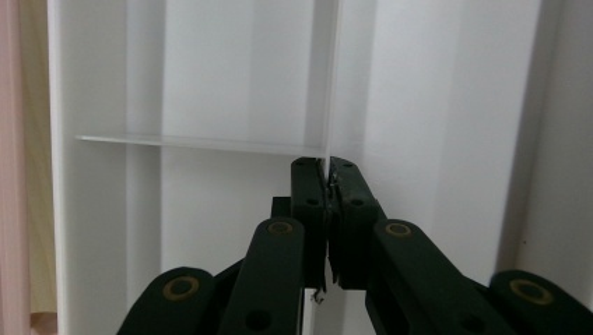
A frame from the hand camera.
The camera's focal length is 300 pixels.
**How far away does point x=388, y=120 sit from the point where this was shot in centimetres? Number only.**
15.7

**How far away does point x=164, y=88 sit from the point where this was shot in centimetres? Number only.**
16.0

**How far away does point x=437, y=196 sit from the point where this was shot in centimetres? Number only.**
16.1

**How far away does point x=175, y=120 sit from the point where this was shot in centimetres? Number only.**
16.2

